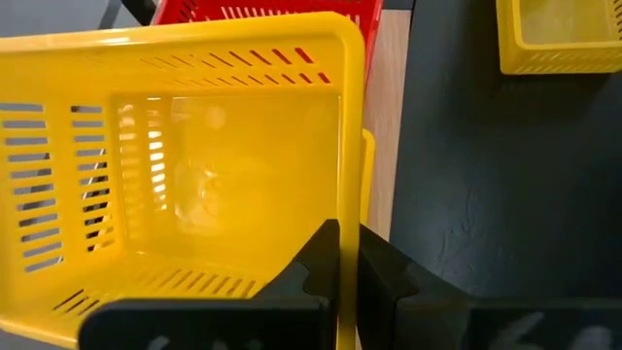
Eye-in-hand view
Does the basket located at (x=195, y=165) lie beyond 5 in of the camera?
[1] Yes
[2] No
[1] Yes
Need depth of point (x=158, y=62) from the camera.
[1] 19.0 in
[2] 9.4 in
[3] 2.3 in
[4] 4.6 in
[4] 4.6 in
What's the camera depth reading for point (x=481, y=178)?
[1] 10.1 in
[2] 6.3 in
[1] 10.1 in
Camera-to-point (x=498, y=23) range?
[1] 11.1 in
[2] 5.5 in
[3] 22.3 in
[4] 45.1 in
[1] 11.1 in
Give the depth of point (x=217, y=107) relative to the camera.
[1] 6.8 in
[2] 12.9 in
[1] 6.8 in
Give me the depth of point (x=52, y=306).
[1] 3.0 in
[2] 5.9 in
[2] 5.9 in
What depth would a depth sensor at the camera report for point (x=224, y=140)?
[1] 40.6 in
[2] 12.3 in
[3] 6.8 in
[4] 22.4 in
[3] 6.8 in
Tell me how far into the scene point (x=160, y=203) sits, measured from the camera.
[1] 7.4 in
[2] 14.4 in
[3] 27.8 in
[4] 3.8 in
[1] 7.4 in
